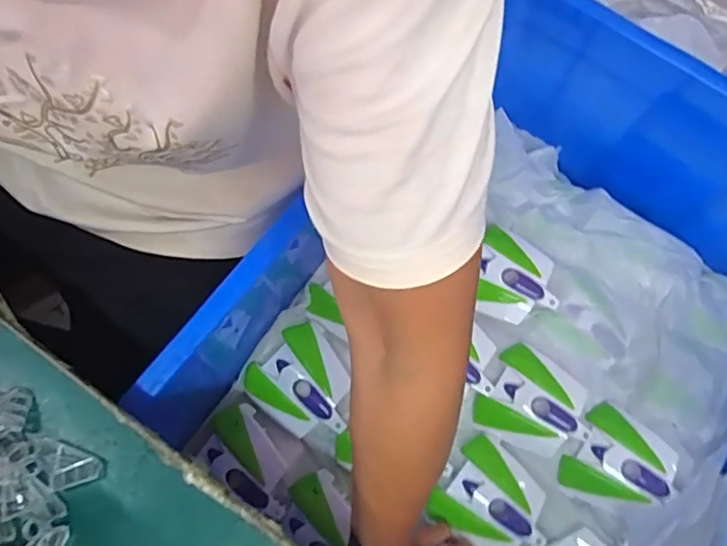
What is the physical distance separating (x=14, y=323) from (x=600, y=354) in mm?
524

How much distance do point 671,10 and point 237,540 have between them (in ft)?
2.399

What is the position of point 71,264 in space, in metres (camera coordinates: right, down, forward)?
(-0.269, -0.008, 0.544)

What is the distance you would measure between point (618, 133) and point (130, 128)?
52.0 centimetres

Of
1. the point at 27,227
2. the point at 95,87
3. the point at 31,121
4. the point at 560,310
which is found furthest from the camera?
the point at 560,310

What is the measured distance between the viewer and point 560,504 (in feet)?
1.853

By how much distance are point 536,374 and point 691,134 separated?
0.281 m

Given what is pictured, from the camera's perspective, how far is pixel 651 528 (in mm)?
538

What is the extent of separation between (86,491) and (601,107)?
0.580 m

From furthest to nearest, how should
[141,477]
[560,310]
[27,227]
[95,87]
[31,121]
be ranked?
[560,310] > [27,227] > [141,477] > [31,121] > [95,87]

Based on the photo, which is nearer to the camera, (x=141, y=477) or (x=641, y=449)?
(x=141, y=477)

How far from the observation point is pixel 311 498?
0.540 meters

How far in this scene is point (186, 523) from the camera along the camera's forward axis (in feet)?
1.108

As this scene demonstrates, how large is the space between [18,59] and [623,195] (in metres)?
0.633

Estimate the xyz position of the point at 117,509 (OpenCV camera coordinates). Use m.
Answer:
(-0.141, 0.136, 0.337)

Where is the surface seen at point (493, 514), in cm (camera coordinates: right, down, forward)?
(12.1, 22.4, 54.6)

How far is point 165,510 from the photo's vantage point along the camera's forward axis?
0.339 m

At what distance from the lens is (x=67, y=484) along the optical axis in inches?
13.08

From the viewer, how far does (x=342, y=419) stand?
56.2 centimetres

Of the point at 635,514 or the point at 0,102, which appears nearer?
the point at 0,102

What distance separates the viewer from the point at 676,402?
0.583 m

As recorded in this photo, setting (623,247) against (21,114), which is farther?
(623,247)

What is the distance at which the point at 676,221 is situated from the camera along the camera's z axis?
67.2 cm
